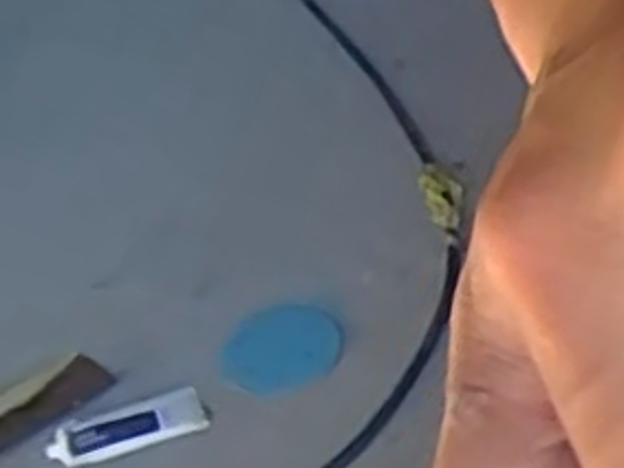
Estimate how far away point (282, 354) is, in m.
1.342
